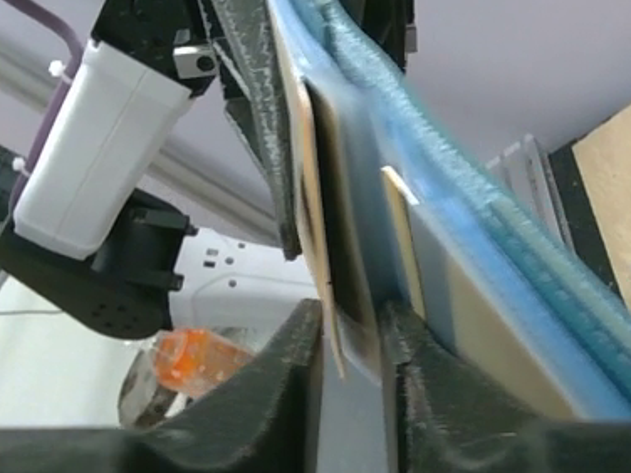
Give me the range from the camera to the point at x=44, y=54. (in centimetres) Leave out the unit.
68.6
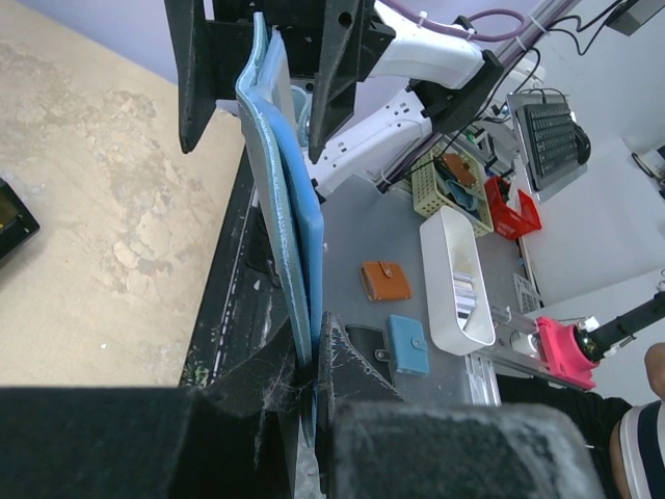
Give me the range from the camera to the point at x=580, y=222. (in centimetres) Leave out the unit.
279.4
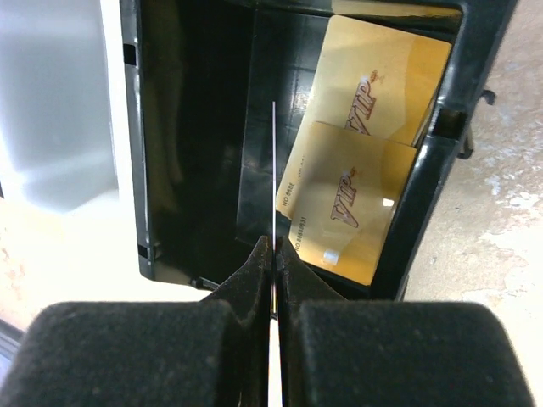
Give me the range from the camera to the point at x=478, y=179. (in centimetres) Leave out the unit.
15.4
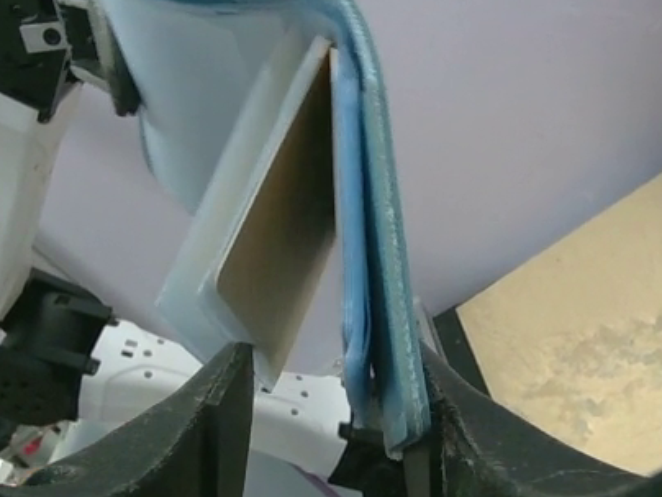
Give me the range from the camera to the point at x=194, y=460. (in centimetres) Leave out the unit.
8.3
